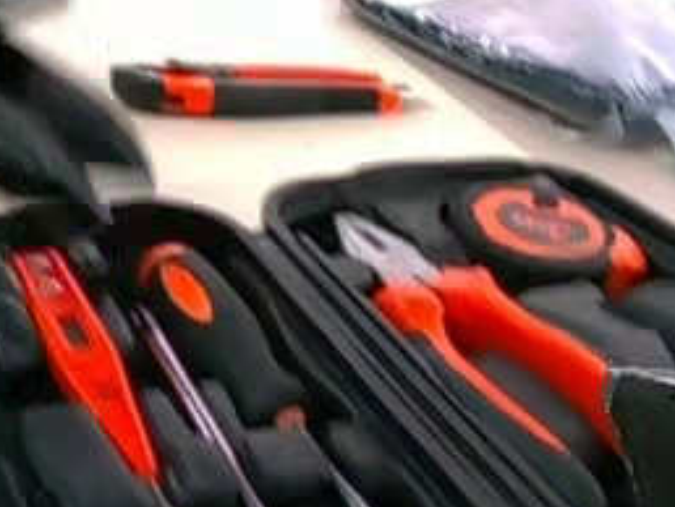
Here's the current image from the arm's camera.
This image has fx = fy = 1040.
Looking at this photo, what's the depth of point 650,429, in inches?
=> 4 in.
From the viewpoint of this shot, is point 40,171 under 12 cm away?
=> No.
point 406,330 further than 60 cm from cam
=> No.
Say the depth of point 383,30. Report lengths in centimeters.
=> 65 cm.
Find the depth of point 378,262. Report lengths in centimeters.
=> 34 cm.
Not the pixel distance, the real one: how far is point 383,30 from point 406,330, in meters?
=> 0.38 m.
